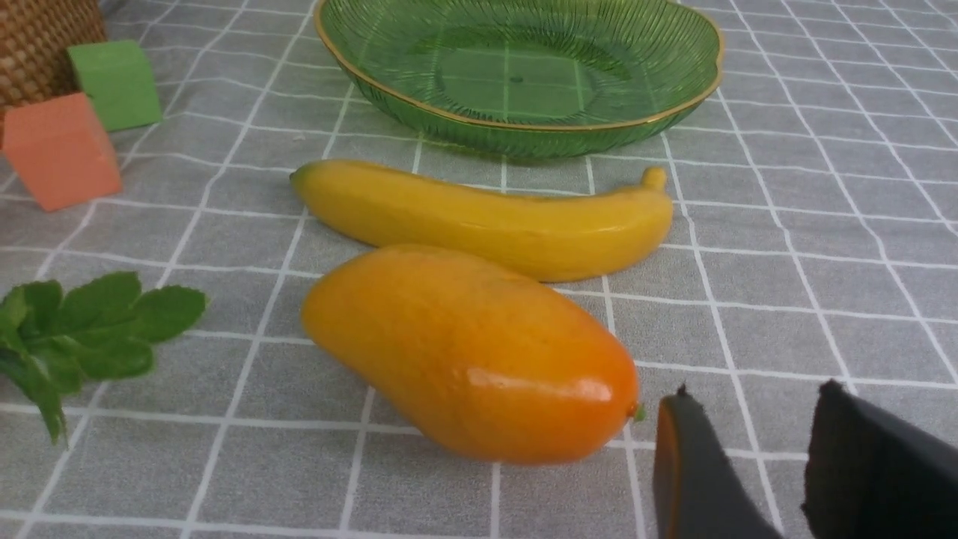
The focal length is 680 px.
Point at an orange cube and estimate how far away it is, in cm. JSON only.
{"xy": [58, 147], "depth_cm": 29.8}
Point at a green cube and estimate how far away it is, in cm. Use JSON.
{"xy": [111, 64], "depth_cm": 34.9}
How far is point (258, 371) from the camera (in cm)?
25.9
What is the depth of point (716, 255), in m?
0.325
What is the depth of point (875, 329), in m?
0.296
